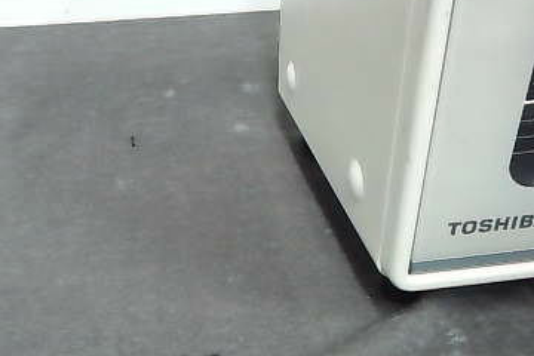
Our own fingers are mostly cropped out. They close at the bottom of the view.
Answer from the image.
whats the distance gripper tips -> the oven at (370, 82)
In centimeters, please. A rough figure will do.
18 cm.
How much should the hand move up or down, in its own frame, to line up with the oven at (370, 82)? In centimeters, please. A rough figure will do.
Up: 3 cm.
